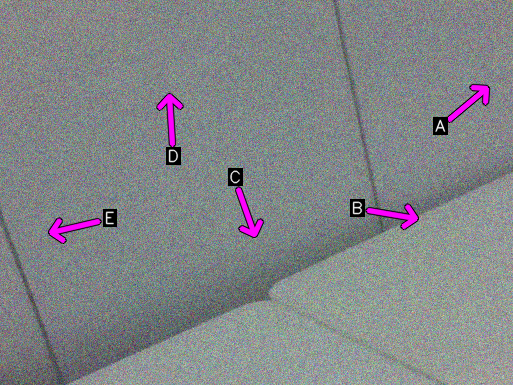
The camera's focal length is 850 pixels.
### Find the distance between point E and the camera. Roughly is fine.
approximately 81 cm

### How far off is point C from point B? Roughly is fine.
approximately 18 cm

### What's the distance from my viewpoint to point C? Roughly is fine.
approximately 90 cm

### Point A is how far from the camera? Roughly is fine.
approximately 97 cm

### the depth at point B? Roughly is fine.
approximately 95 cm

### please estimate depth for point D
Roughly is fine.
approximately 83 cm

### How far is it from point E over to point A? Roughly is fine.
approximately 51 cm

